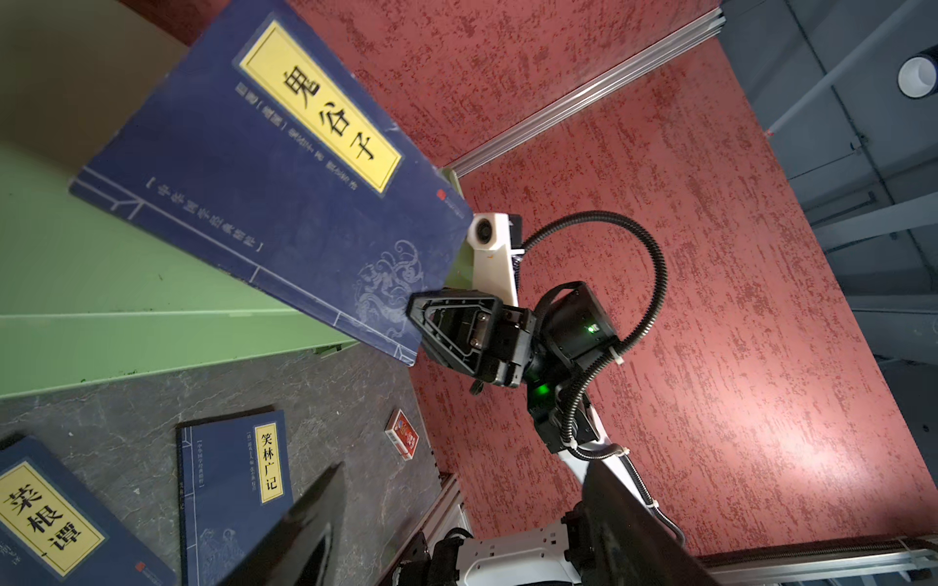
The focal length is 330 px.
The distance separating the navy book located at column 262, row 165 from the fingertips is 17 centimeters.
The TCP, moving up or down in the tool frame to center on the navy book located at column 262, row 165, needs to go 7 centimeters up.
